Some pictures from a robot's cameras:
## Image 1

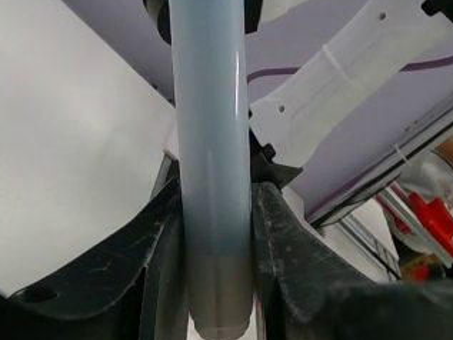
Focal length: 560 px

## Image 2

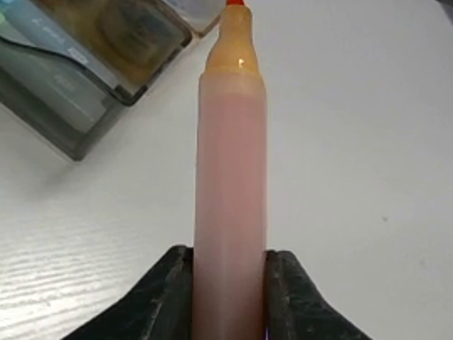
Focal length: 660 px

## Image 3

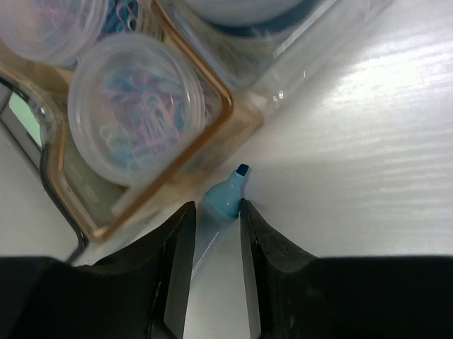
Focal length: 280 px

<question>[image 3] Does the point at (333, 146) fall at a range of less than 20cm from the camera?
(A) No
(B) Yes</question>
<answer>B</answer>
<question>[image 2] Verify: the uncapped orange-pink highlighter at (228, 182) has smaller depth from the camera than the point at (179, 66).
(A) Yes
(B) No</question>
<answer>A</answer>
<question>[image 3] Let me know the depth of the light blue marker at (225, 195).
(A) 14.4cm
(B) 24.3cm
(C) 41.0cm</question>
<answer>A</answer>
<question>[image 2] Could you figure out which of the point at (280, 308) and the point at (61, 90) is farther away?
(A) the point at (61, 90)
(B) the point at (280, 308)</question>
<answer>A</answer>
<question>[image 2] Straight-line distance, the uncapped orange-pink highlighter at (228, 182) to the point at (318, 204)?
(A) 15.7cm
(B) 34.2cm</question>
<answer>B</answer>
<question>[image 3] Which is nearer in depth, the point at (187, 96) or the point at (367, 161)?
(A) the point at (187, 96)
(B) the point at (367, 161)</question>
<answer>A</answer>
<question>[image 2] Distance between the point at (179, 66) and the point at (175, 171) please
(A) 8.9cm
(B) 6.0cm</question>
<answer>A</answer>
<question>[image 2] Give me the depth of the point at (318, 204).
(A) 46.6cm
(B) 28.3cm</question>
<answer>A</answer>
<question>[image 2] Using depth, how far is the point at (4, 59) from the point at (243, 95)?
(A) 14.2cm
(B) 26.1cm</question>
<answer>B</answer>
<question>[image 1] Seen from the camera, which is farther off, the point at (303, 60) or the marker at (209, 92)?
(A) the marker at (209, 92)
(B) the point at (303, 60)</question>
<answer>B</answer>
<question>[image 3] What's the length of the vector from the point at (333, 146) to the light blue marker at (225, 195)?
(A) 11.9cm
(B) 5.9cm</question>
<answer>B</answer>
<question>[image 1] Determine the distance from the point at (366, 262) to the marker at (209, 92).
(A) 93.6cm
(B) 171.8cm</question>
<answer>A</answer>
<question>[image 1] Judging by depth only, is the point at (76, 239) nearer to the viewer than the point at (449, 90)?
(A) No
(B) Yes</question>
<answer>B</answer>
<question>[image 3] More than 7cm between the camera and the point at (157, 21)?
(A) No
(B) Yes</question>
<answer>B</answer>
